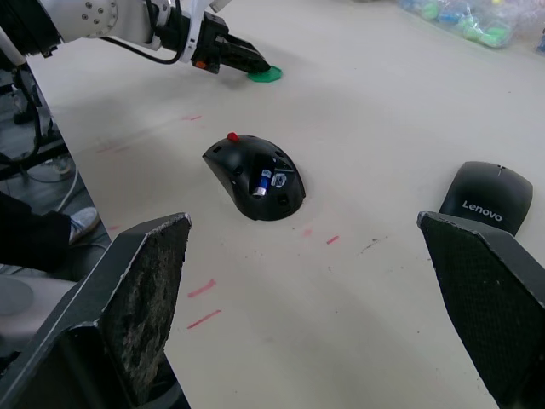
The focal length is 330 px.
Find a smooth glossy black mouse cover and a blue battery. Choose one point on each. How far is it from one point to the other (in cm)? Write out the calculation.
Smooth glossy black mouse cover: at (487, 193), depth ~ 24.4 cm
Blue battery: at (264, 185), depth ~ 26.1 cm
Gap in the image plane ~ 16.5 cm
Depth gap = 26.1 - 24.4 = 1.7 cm
Distance = sqrt(gap in the image plane**2 + depth gap**2) = sqrt(16.5**2 + 1.7**2) = 16.6 cm
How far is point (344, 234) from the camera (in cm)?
25.2
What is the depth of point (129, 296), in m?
0.063
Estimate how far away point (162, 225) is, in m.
0.082
